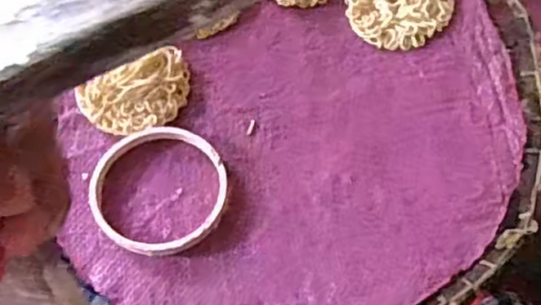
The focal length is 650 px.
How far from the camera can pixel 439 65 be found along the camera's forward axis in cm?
47.1

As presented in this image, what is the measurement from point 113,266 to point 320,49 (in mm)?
212

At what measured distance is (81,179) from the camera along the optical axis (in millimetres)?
452

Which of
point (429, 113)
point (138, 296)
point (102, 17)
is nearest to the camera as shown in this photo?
point (102, 17)

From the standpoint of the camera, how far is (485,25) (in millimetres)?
477

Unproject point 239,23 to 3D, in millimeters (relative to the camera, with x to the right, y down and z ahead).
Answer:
(-22, -96, 495)

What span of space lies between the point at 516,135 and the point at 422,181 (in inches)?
2.89

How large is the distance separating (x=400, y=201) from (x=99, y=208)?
7.89 inches

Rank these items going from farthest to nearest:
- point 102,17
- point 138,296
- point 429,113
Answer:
point 429,113 → point 138,296 → point 102,17

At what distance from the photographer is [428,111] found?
0.460 metres

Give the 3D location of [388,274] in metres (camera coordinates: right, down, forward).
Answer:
(0.077, 0.079, 0.417)

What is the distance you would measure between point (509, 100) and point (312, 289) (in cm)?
19.2

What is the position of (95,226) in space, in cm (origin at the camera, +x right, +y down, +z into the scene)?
(-11.5, 4.9, 43.7)

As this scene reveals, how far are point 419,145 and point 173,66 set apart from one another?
18.3cm

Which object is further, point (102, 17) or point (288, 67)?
point (288, 67)

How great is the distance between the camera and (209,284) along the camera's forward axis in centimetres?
42.0

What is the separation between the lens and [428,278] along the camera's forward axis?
16.27 inches

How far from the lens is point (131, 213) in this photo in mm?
440

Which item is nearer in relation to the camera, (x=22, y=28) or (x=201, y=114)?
(x=22, y=28)

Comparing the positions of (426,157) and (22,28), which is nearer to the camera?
(22,28)

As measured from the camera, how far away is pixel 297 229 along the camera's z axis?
17.18 inches

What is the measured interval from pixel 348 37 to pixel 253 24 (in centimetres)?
7.2

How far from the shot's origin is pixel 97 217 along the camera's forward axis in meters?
0.434
